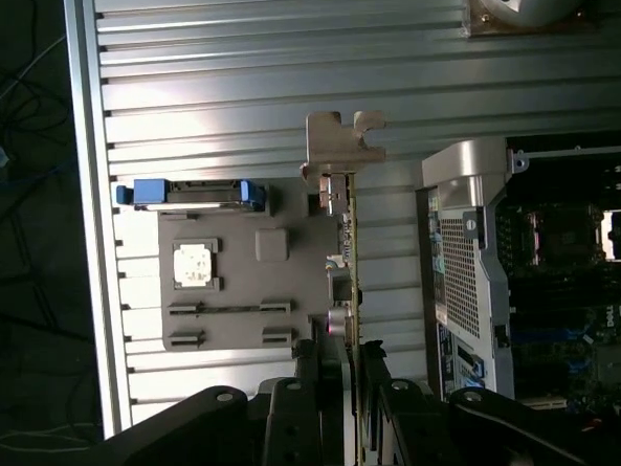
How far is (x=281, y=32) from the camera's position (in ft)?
1.665

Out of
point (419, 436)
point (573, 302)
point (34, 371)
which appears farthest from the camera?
point (34, 371)

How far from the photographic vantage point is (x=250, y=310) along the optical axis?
487 millimetres

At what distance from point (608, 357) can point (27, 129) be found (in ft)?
5.369

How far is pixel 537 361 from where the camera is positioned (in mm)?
497

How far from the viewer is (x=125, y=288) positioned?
1.688 ft

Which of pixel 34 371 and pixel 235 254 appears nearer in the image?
pixel 235 254

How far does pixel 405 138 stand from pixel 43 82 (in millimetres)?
1362

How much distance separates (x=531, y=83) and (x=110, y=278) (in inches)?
22.79

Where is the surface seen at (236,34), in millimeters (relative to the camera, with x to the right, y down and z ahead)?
(-92, -246, 508)

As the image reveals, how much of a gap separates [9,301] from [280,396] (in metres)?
1.573

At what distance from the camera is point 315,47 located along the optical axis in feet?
1.665

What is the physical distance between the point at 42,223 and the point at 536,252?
1.406m

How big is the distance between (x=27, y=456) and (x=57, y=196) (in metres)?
0.865

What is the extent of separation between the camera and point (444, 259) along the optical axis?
454mm

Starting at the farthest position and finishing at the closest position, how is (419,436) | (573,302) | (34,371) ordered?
(34,371), (573,302), (419,436)

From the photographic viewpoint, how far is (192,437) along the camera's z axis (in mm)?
88

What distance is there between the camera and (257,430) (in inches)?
4.02

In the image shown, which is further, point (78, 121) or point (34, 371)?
point (34, 371)

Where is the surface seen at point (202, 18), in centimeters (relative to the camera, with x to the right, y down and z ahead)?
(-13.4, -26.6, 50.8)

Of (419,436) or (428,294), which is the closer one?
(419,436)

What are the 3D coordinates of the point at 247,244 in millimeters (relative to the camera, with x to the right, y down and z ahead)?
(-77, 14, 506)

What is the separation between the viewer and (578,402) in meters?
0.498
